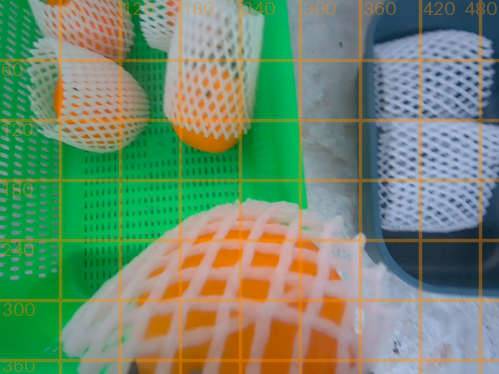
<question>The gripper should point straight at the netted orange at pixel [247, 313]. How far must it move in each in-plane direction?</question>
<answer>0 millimetres to the left and 32 millimetres up in the gripper's frame.</answer>
